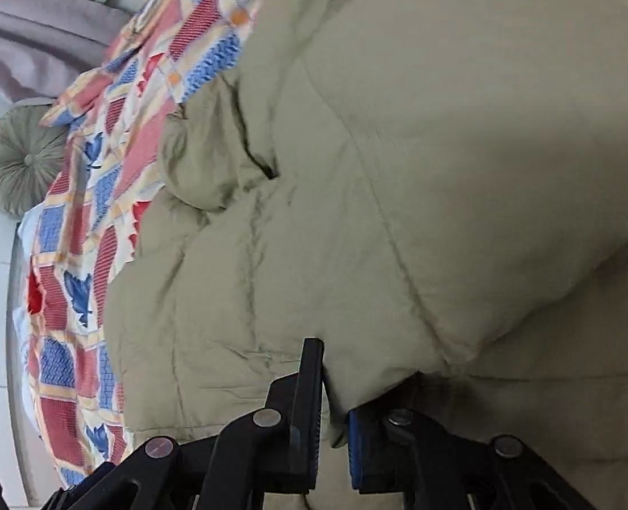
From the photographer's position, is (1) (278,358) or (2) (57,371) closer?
(1) (278,358)

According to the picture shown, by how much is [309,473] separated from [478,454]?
3.9cm

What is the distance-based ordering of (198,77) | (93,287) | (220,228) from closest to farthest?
(220,228) < (198,77) < (93,287)

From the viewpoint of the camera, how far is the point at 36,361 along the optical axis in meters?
0.551

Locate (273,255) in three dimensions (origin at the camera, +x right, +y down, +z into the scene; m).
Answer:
(-0.021, 0.000, 0.182)

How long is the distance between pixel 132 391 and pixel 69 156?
604 millimetres

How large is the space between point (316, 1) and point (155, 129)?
1.094ft

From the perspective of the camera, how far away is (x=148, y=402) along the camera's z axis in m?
0.262

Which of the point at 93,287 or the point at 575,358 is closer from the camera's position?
the point at 575,358

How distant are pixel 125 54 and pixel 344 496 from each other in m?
0.797

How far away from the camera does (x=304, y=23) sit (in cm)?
15.5

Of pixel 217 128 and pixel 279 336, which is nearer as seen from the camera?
pixel 279 336

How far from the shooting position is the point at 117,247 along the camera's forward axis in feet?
1.488

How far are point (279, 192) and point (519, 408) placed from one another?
160 millimetres

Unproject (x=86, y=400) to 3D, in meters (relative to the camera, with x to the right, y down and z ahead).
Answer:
(-0.436, 0.271, 0.518)

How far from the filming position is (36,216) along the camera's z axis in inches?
28.55

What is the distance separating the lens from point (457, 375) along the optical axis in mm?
119

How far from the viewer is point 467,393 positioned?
0.117m

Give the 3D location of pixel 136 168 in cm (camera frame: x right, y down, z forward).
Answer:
(-24.0, -11.7, 41.8)

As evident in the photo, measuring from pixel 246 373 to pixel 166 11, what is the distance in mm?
618

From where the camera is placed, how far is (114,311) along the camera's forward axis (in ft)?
1.106

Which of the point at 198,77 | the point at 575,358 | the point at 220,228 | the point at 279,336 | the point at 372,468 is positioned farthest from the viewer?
the point at 198,77

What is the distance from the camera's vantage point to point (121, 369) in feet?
1.027
